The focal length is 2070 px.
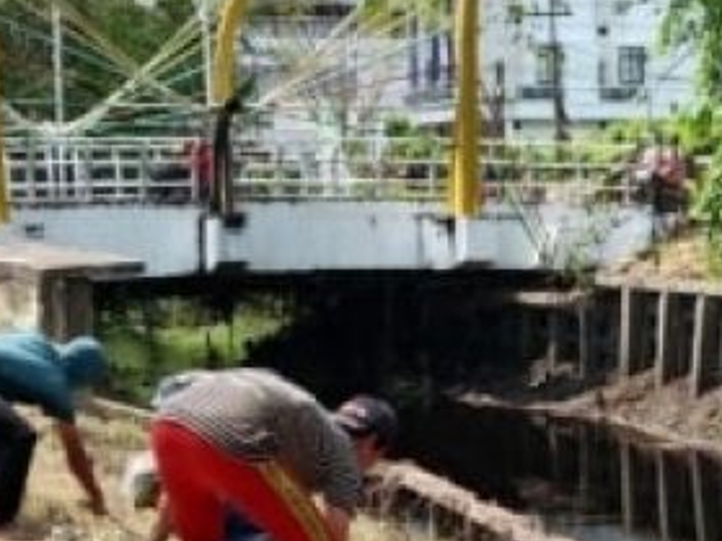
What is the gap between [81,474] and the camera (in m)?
9.66

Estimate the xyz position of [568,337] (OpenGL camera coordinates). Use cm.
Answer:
(288, -93, -2864)

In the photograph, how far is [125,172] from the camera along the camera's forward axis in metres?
31.7

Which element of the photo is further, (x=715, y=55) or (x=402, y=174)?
(x=402, y=174)

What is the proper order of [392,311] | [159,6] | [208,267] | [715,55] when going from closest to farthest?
1. [715,55]
2. [208,267]
3. [392,311]
4. [159,6]

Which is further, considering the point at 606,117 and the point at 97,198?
the point at 606,117

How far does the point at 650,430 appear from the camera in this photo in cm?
2478

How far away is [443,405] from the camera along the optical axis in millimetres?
29522

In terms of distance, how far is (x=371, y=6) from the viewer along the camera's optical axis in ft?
81.1

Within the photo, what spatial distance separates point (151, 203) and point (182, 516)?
68.5ft

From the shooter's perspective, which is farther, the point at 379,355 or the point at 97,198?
the point at 379,355

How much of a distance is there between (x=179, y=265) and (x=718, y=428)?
741cm

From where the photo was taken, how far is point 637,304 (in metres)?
26.8

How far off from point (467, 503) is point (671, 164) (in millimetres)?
16374

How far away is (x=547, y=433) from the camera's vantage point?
2619 centimetres

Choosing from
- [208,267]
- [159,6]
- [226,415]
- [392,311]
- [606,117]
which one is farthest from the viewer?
[606,117]

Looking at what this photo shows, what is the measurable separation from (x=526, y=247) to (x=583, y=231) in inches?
34.4

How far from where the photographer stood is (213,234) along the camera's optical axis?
26685mm

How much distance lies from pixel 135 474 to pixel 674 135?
1169 cm

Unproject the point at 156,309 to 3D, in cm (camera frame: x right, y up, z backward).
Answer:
(-382, -73, -3909)

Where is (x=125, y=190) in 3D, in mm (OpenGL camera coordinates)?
(-3099, 1052, -27639)

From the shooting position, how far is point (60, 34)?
108 ft

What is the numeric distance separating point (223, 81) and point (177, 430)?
21863 millimetres
